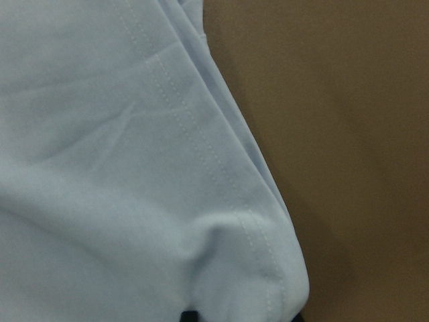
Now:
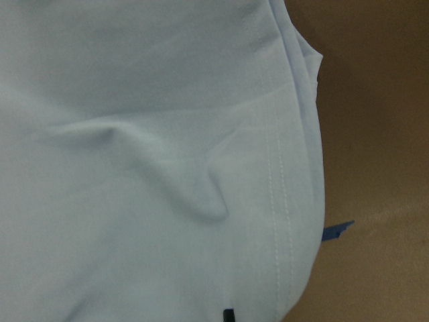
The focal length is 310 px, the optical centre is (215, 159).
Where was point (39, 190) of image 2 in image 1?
out of view
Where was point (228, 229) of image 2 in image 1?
out of view
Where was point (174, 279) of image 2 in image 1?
out of view
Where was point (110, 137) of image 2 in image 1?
out of view
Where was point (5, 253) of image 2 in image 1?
out of view
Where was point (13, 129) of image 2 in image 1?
out of view
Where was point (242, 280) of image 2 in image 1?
out of view
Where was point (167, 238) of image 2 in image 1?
out of view
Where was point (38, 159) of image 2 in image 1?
out of view
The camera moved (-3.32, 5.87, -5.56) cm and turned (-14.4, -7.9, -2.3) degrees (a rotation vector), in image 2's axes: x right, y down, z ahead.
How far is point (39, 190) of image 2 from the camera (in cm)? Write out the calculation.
Same point in image 1: out of view, so can't triangulate
Depth ≈ 22.5 cm
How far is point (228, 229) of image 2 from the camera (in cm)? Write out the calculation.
Same point in image 1: out of view, so can't triangulate
Depth ≈ 21.2 cm
